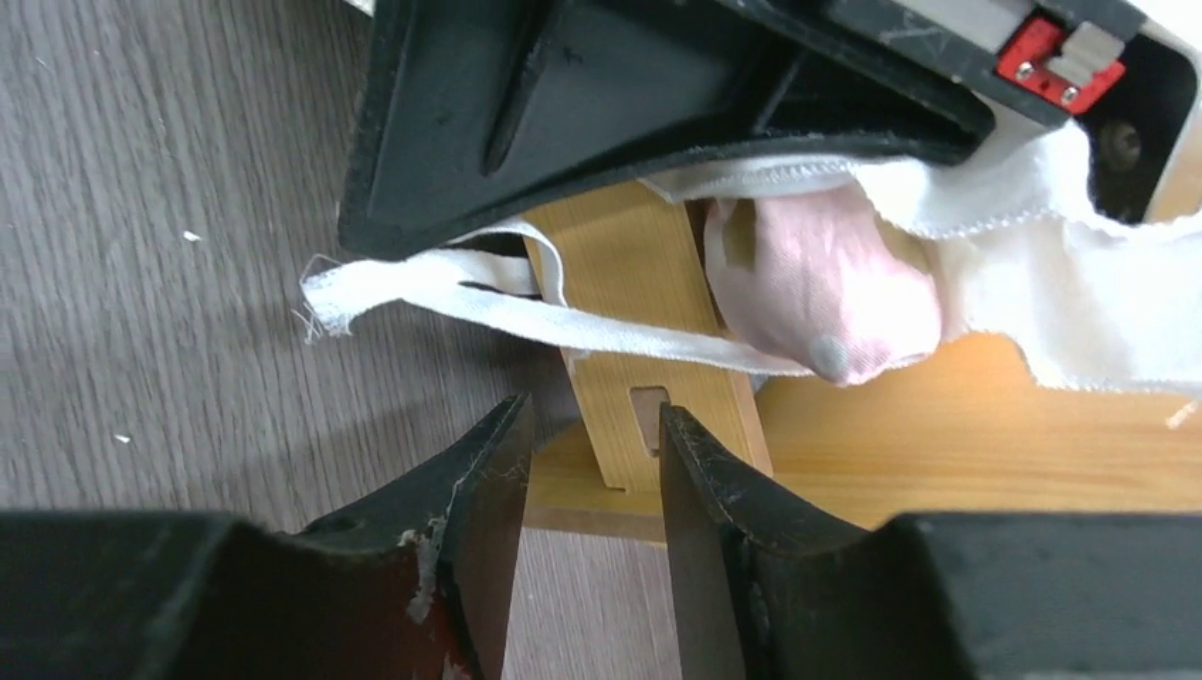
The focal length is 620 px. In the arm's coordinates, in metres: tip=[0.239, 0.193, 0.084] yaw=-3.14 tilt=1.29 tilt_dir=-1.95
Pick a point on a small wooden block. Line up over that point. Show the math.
Small wooden block: at (620, 234)
Spot straight below the gripper: (411, 425)
Error right in the picture ~ -0.013 m (as if seen from straight overhead; perspective puts the point's pixel right of the landing spot)
Error up in the picture ~ 0.037 m
Picture right, in the arm's axes = (cos(yaw), sin(yaw)) = (cos(-3.14), sin(-3.14)) = (-1.000, -0.002)
Picture up, in the arm's axes = (-sin(yaw), cos(yaw)) = (0.002, -1.000)
Move = error right * picture right + error up * picture up = -0.013 * (-1.000, -0.002) + 0.037 * (0.002, -1.000) = (0.013, -0.037) m
Target = tip + move = (0.239, 0.193) + (0.013, -0.037) = (0.252, 0.156) m
Length of the move = sqrt(0.013**2 + (-0.037)**2) = 0.039 m
Lined up before moving (within 0.02 m)? 0.039 >= 0.02, so no
